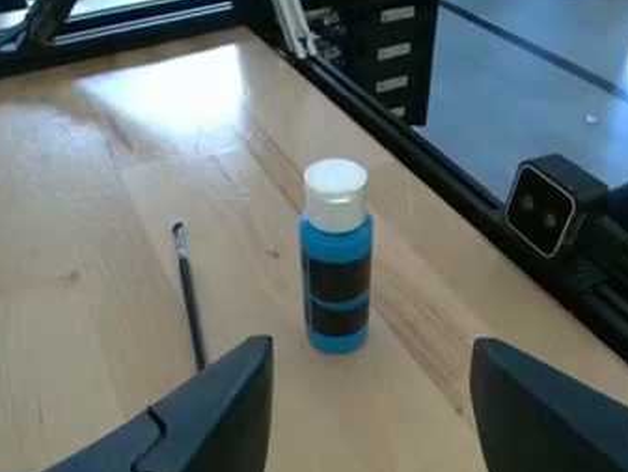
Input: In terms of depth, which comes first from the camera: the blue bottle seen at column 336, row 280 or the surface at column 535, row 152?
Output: the blue bottle seen at column 336, row 280
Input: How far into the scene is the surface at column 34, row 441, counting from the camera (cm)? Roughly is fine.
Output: 27 centimetres
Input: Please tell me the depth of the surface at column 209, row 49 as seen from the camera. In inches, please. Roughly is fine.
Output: 24 inches
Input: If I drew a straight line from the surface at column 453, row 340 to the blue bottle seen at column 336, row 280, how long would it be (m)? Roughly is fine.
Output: 0.08 metres
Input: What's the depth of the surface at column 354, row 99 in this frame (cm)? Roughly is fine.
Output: 51 centimetres
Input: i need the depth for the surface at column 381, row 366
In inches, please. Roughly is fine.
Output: 12 inches
